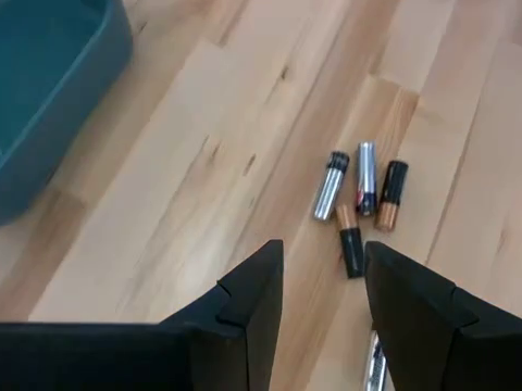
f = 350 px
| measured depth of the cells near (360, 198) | 237 millimetres |
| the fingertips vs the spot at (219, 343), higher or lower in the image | higher |
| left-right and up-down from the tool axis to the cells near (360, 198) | 35 millimetres right, then 24 millimetres down |
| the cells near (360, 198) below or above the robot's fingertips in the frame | above |
